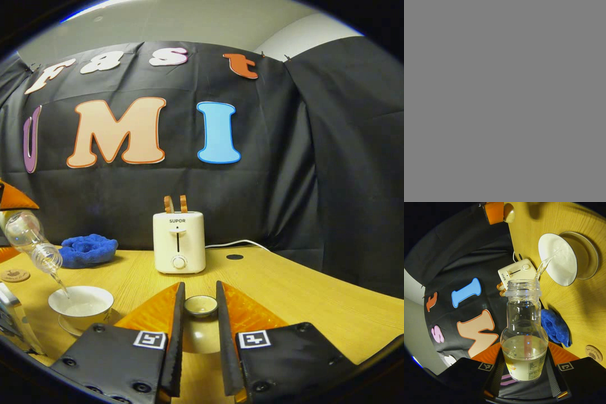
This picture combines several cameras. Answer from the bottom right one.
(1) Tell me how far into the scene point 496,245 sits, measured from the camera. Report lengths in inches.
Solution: It's 18.7 inches away.
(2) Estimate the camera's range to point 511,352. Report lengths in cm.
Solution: Estimated at 8.9 centimeters.
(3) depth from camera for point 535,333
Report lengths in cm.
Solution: That's 8.9 centimeters.
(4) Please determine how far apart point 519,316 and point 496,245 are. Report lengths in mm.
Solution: Around 589 millimeters.
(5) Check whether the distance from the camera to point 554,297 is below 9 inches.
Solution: nope
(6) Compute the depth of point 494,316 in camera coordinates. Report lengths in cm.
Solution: It's about 52.2 centimeters away.
